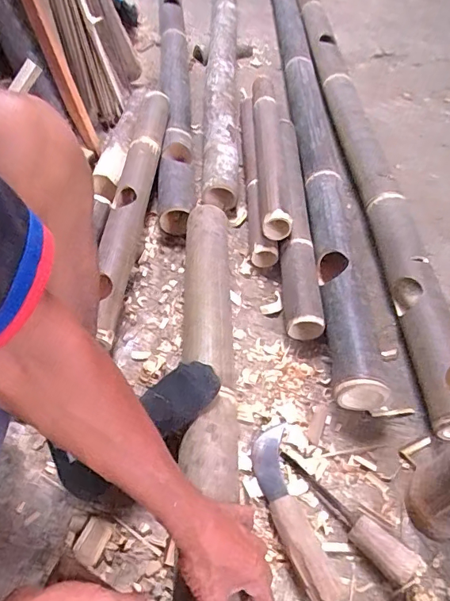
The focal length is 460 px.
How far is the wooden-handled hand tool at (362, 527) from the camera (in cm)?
58.5
